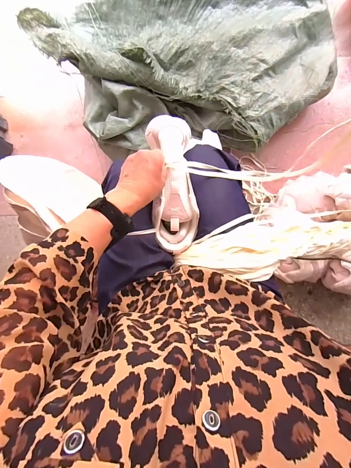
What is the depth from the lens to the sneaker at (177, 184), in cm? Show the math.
Edge pixels: (166, 114), (178, 253)
Actual size across the view ≈ 27.0 cm
Size in the image = √((178 - 166)² + (253 - 114)²) = 140 px
Focal length ≈ 240 px
Depth = focal length × actual size / size in the image = 240 × 27.0 / 140 = 46.3 cm
